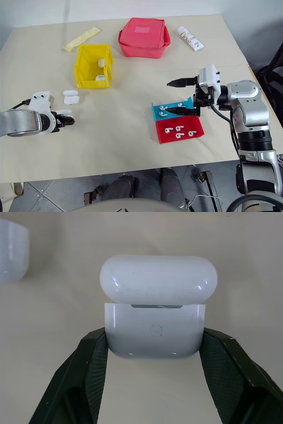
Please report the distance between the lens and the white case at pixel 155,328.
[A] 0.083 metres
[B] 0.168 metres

[A]

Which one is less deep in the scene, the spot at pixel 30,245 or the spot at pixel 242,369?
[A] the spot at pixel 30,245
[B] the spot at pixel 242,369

[B]

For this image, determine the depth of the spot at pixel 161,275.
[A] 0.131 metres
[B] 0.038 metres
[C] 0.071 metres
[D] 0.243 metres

[C]

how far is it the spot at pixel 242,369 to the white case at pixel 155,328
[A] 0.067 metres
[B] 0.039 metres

[B]

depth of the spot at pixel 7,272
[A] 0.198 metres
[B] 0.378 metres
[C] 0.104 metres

[C]

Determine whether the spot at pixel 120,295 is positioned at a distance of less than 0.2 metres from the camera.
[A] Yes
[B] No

[A]

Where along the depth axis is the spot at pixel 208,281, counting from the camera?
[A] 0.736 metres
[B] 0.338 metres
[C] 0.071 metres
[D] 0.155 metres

[C]

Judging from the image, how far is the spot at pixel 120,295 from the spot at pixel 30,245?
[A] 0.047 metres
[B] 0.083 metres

[B]

